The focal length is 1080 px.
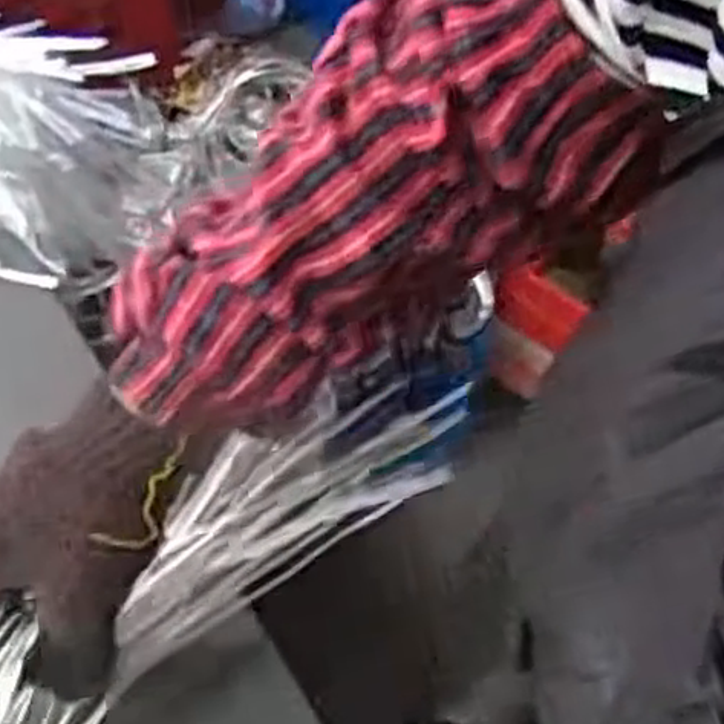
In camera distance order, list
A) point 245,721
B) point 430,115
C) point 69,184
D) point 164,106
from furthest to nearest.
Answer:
1. point 164,106
2. point 69,184
3. point 245,721
4. point 430,115

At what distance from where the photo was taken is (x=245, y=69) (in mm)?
1129

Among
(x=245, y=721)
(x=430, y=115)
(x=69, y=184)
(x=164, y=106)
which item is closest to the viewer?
(x=430, y=115)

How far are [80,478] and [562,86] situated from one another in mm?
222

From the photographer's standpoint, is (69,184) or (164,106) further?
(164,106)

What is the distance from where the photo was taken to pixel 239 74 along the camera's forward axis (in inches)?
44.60

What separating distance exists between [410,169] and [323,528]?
0.694 feet

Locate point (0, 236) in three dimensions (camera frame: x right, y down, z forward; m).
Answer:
(-0.237, -0.082, 0.690)

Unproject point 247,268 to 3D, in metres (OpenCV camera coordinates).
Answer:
(-0.043, -0.035, 0.403)

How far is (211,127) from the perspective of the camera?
1142 millimetres

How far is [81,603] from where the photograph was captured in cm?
39.8

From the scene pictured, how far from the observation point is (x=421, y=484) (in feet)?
1.728

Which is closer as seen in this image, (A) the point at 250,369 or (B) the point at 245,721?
(A) the point at 250,369

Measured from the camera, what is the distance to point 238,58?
1.135 m

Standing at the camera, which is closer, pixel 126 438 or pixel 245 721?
pixel 126 438

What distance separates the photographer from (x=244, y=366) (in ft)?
1.340

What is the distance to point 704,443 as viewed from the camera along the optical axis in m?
0.234

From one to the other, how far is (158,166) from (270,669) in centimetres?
66.4

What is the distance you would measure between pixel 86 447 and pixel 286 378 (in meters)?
0.082

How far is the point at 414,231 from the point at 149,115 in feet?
2.674

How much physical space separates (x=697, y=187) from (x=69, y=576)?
26.0cm

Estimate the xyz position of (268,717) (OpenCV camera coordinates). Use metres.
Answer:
(-0.048, 0.183, 0.550)

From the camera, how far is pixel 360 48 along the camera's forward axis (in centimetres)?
39.8
